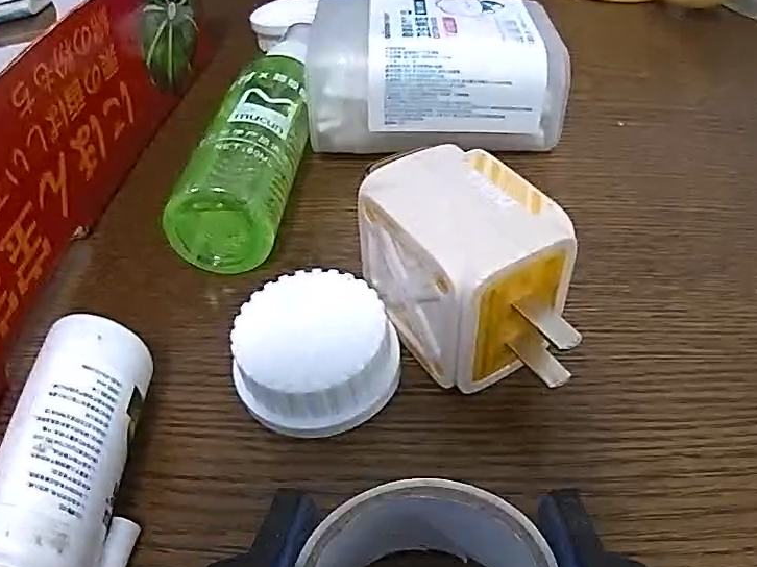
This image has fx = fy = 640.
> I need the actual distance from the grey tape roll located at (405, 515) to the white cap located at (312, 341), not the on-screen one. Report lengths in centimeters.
Somewhere around 4.6 cm.
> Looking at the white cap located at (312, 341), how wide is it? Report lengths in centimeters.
Maybe 3.8 cm.
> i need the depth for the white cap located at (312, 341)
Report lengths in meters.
0.141 m.
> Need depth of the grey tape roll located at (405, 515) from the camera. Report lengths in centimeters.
It's about 11.5 cm away.
